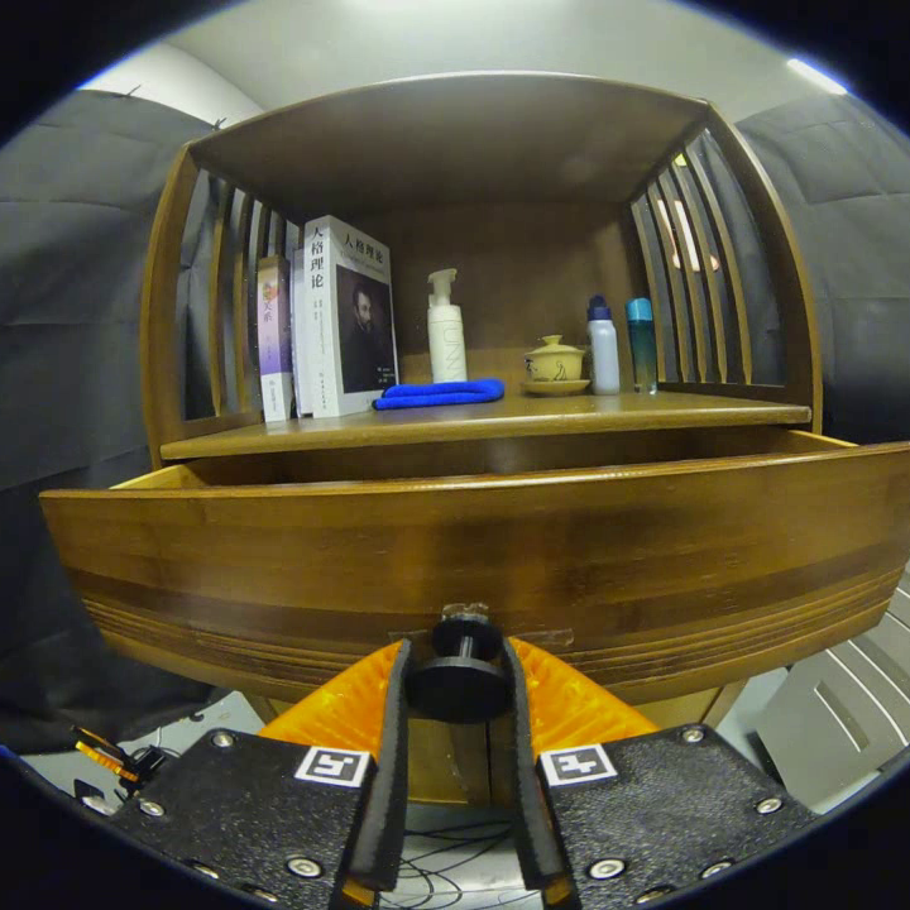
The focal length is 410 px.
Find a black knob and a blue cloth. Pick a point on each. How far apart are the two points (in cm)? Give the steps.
Black knob: at (458, 686), depth ~ 11.4 cm
Blue cloth: at (485, 389), depth ~ 43.2 cm
Difference in the image plane ~ 18.1 cm
Depth difference = 43.2 - 11.4 = 31.8 cm
Distance = sqrt(difference in the image plane**2 + depth difference**2) = sqrt(18.1**2 + 31.8**2) = 36.6 cm
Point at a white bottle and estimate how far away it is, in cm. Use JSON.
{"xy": [446, 336], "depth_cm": 47.0}
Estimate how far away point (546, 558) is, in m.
0.139
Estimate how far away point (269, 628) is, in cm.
15.9
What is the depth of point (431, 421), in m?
0.268
